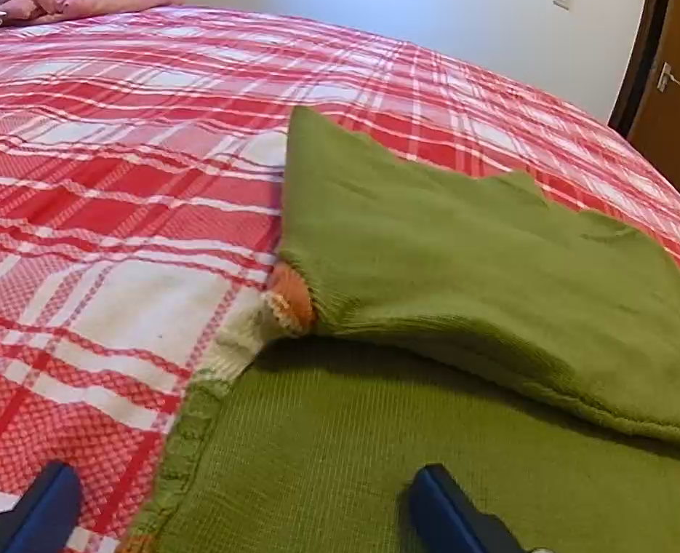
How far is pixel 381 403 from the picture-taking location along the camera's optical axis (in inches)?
4.90

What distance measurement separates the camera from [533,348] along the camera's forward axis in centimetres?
14.1

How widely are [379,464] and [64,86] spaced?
0.430m

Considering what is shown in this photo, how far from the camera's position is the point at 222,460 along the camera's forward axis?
0.097 meters

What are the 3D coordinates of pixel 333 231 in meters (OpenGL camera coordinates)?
(-0.002, 0.016, -0.162)

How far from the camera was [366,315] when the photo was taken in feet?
0.449

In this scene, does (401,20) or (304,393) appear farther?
(401,20)

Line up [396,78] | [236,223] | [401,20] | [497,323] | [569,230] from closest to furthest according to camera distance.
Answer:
[497,323] → [236,223] → [569,230] → [396,78] → [401,20]

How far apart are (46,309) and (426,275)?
134 millimetres

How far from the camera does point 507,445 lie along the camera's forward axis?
4.95 inches

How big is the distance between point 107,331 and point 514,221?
22.7 centimetres

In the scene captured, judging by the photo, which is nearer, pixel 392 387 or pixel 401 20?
pixel 392 387

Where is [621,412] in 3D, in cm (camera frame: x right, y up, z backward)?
(11.4, -4.6, -14.4)

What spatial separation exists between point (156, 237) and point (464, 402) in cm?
13.5

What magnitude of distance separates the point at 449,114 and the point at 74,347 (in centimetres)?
43.1

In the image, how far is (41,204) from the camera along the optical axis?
7.27 inches

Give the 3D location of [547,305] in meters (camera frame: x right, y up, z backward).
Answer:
(0.091, -0.009, -0.179)

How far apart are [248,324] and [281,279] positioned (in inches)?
0.71

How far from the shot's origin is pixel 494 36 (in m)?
1.811

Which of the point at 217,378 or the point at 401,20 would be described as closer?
the point at 217,378

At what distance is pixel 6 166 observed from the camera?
21.2 centimetres

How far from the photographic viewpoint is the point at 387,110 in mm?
390

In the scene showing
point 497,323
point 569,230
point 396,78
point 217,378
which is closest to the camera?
point 217,378
